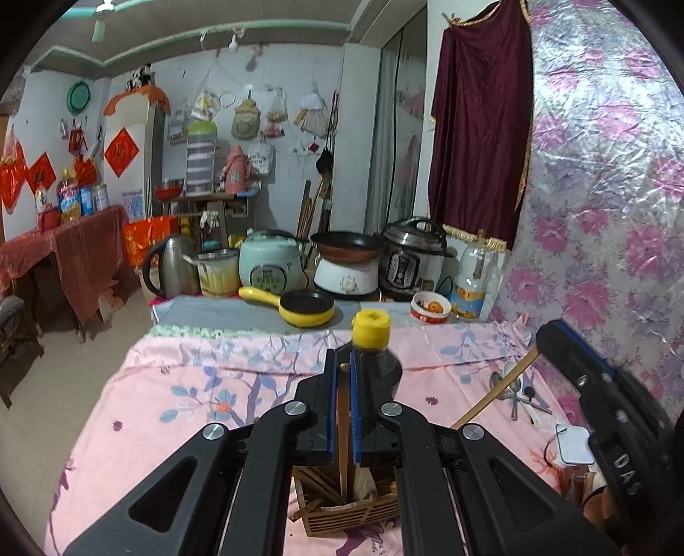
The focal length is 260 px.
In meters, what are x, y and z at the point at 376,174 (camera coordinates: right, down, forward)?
(0.282, -0.998, 2.089)

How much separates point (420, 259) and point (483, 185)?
1.119 ft

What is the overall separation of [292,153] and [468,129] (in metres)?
1.701

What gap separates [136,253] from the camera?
1475 millimetres

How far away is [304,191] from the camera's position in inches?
88.08

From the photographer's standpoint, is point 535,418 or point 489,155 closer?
point 535,418

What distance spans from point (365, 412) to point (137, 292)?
7.828 feet

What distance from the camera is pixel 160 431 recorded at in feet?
1.046

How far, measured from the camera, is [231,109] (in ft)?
5.758

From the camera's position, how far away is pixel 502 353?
0.594 meters

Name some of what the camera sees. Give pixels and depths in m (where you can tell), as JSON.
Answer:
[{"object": "wooden utensil holder", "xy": [351, 509], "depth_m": 0.192}, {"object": "pink-flower foil wall", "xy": [607, 214]}, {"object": "maroon curtain", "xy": [479, 128], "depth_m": 0.705}]

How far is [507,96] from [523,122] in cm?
10.9

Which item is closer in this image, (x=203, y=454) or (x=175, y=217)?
(x=203, y=454)

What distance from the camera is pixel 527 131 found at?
47.5cm

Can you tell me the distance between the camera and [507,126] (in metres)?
0.513

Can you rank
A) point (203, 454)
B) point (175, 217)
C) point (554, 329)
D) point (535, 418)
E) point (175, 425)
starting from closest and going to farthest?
1. point (203, 454)
2. point (554, 329)
3. point (175, 425)
4. point (535, 418)
5. point (175, 217)

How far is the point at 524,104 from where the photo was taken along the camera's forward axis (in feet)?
1.466

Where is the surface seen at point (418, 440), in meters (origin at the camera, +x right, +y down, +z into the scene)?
(0.021, 0.043, 0.064)
